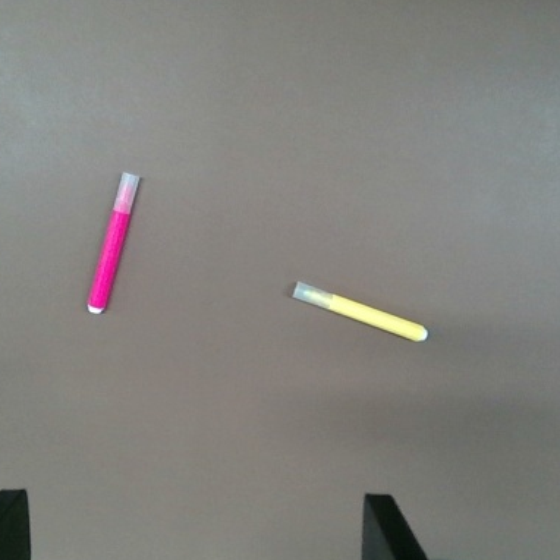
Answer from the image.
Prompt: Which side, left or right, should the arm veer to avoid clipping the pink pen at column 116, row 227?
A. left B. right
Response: B

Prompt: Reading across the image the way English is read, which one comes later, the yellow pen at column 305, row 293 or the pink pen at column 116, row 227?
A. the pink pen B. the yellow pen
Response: B

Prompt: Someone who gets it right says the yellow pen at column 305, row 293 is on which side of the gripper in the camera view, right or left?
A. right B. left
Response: A

